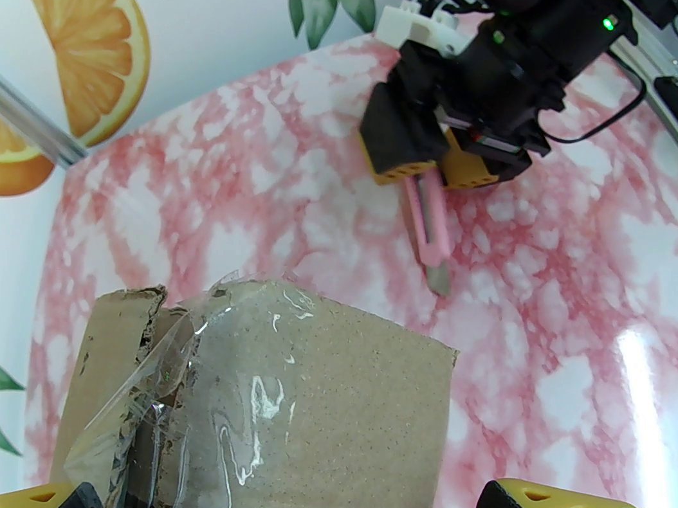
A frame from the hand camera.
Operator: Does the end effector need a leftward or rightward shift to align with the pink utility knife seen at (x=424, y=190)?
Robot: Going by the photo, right.
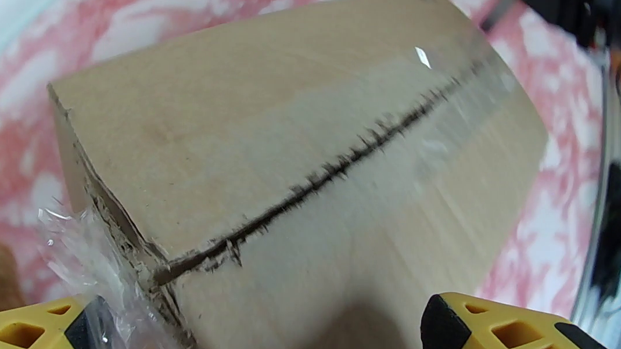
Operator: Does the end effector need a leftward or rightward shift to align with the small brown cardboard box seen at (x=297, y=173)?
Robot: Going by the photo, right.
